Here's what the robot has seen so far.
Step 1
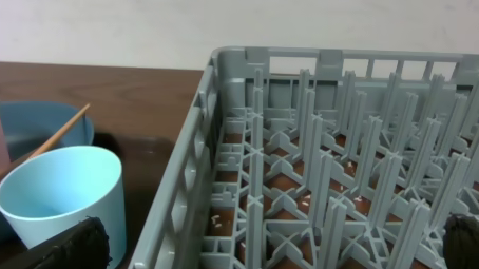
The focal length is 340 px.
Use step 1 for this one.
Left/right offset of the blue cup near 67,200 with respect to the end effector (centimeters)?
16 to the left

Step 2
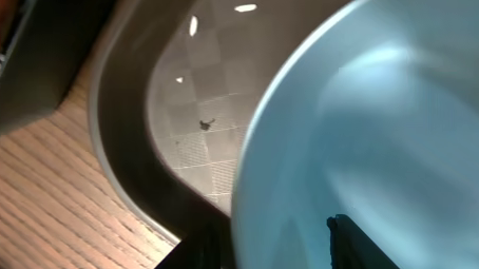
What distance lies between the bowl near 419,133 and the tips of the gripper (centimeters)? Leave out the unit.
6

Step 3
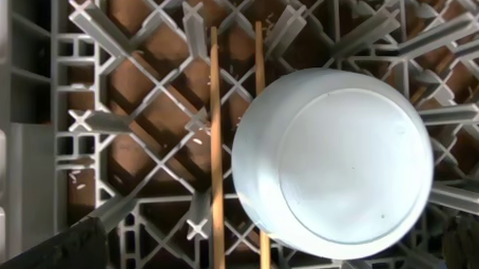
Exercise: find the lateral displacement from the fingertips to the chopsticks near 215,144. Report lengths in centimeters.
4 to the left

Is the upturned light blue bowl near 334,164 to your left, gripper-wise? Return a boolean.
False

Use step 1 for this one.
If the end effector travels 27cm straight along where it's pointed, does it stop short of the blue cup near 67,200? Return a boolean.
False

